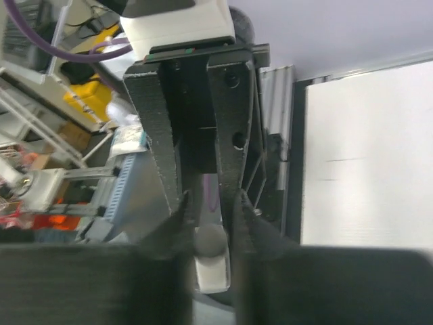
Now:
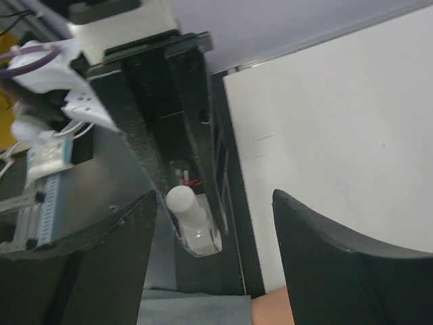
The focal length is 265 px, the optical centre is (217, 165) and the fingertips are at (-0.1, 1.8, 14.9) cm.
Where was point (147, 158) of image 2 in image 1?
[167, 171]
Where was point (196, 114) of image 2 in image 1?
[230, 136]
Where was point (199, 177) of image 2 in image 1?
[220, 205]
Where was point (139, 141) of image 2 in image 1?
[163, 150]
